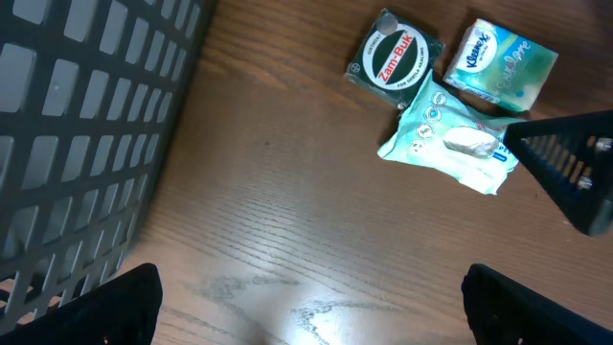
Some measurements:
Q1. If this photo were printed as a transparency, would the teal wipes packet near (x=447, y=138) appear on the left or right when viewed face-down?
A1. left

Q2. Suppose the planner flips the frame vertically. Which side, left or right, holds the green-and-white tissue pack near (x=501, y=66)?
A2. right

Q3. Which direction, left or right, would you tug the teal wipes packet near (x=447, y=138) to get it nearer the middle of the image?
A3. left

Q4. Which of the image's two halves, left or right, should you print if you want the green-and-white tissue pack in the print?
A4. right

Q5. Reading the photo as a north-up map, which of the green-and-white tissue pack or the teal wipes packet near (x=447, y=138) would you reach first when walking in from its northern edge?
A5. the green-and-white tissue pack

Q6. Ranked by vertical place in the image, with rank 1 nearest the top edge, which of the green-and-white tissue pack or the teal wipes packet near (x=447, y=138) has the lower-numbered rank?
A6. the green-and-white tissue pack

